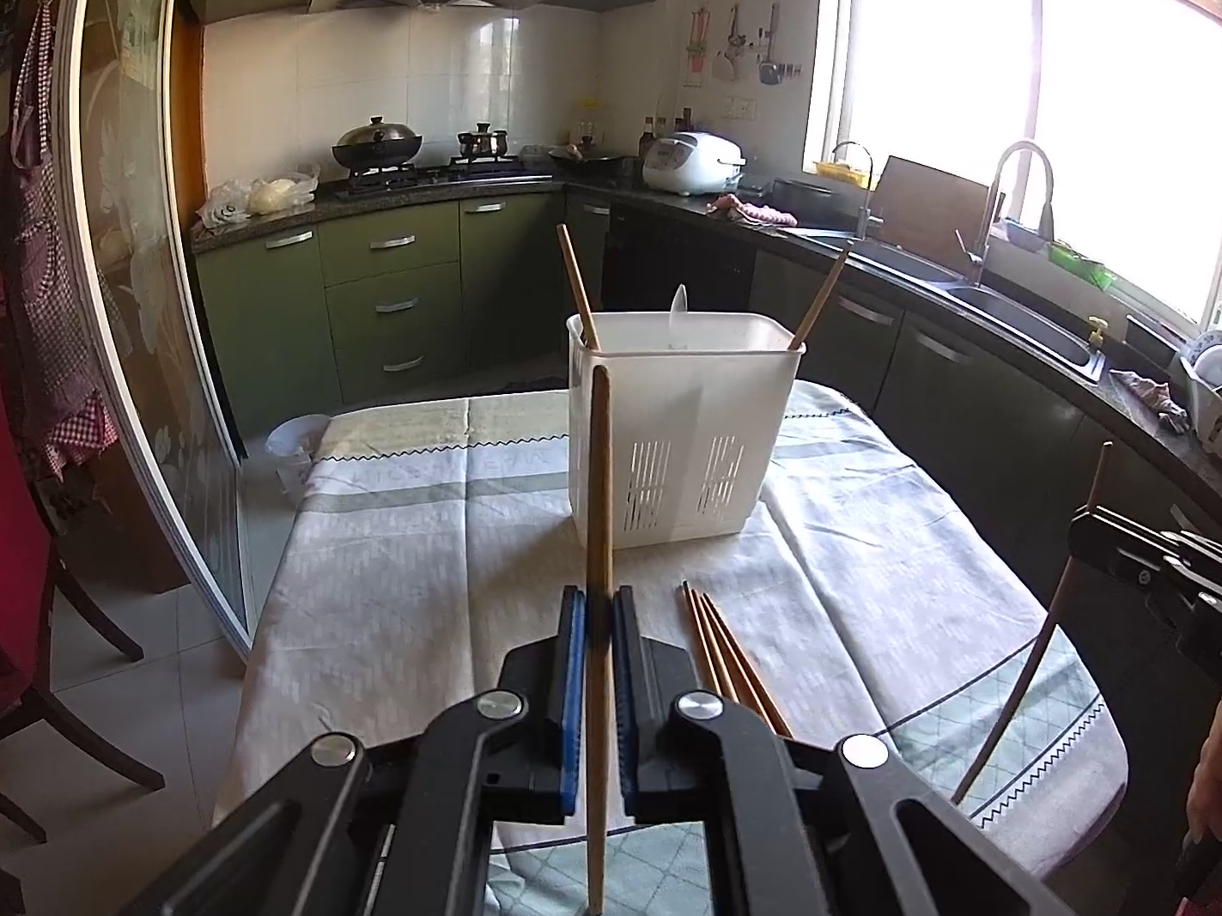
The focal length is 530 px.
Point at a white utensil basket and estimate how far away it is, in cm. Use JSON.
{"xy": [696, 385], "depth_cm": 30.3}
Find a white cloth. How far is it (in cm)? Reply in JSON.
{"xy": [434, 548], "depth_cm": 37.2}
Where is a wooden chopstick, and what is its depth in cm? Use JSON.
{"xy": [592, 331], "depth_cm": 28.1}
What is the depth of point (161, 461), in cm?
71.8
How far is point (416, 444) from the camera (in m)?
0.47
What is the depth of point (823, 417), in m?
0.56
